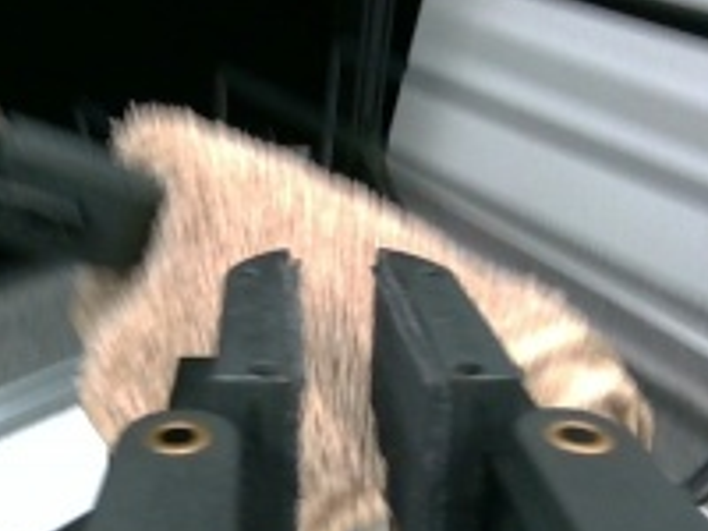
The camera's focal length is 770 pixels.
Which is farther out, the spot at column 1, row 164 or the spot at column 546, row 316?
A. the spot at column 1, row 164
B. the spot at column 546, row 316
A
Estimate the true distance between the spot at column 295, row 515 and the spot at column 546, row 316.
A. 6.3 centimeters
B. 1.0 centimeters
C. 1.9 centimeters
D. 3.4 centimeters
A
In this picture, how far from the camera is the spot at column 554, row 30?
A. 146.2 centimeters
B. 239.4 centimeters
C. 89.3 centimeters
A
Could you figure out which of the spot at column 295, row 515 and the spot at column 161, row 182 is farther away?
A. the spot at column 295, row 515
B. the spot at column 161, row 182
B
